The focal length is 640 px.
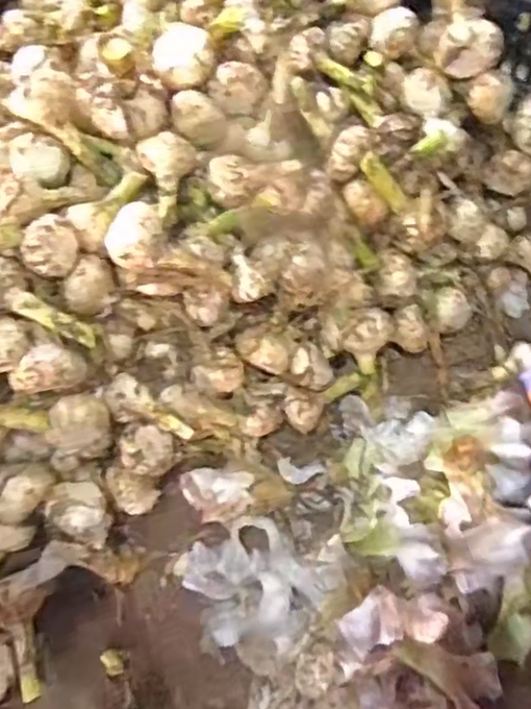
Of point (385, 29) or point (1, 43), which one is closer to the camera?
point (385, 29)

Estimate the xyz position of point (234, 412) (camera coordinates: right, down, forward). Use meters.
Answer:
(-0.027, 0.055, 0.656)

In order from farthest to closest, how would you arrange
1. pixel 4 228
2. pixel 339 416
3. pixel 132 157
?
pixel 339 416, pixel 132 157, pixel 4 228

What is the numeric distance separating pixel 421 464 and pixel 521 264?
0.255 m

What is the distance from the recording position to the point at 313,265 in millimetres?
624

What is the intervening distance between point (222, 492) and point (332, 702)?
211 millimetres

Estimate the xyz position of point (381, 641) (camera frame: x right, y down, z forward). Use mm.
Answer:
(106, 251, 589)

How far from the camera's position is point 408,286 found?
2.109ft

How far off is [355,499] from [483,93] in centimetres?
42.6

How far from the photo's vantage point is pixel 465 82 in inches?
24.11

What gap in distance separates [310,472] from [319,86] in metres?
0.388

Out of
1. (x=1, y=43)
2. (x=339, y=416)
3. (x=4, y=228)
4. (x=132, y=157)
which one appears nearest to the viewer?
(x=4, y=228)

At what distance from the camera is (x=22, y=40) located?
0.748m

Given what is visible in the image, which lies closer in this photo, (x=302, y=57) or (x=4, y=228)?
(x=4, y=228)

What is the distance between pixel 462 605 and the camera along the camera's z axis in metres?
0.584

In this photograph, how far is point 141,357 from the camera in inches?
24.65

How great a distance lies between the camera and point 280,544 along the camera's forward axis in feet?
2.120

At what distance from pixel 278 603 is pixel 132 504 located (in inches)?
6.41

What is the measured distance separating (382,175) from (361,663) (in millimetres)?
447

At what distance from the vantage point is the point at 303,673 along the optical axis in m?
0.611

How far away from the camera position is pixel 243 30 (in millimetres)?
617

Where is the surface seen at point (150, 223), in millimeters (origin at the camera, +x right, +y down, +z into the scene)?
(-96, -114, 556)

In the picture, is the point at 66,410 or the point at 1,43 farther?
the point at 1,43
